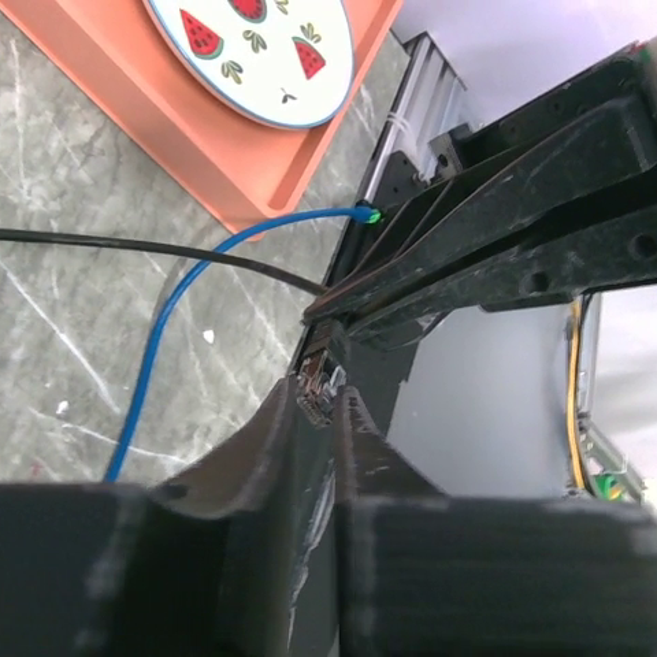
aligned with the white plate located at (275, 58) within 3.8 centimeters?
No.

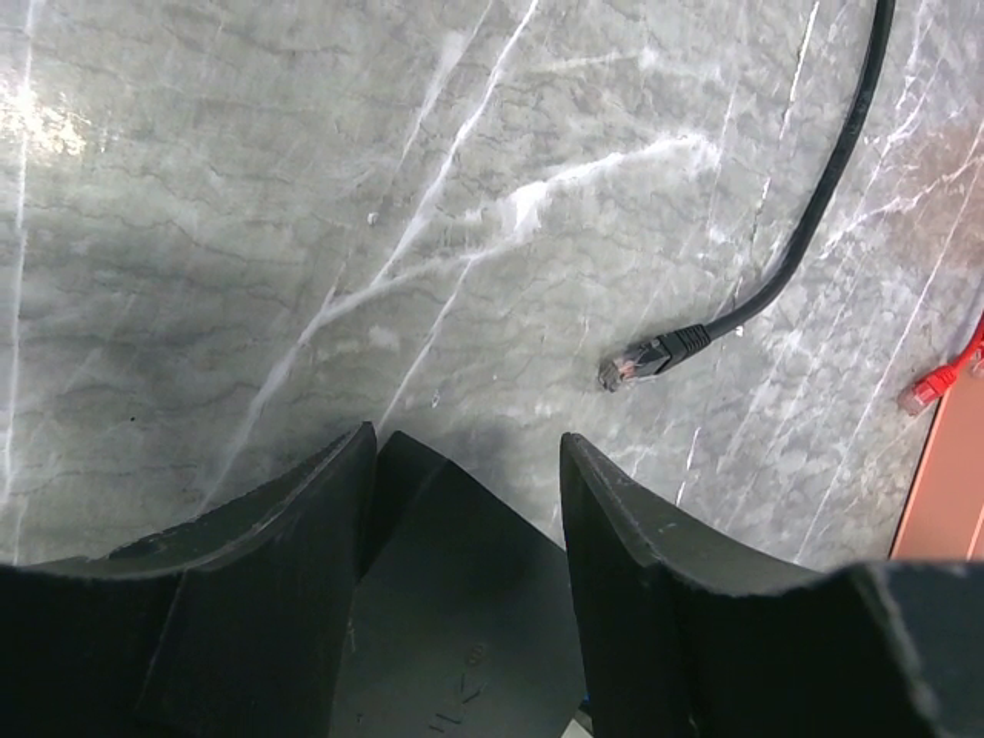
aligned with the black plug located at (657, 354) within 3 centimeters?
No.

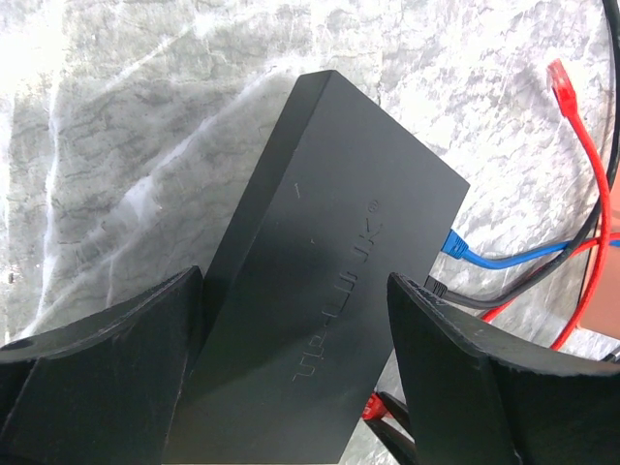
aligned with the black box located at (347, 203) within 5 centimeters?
Yes.

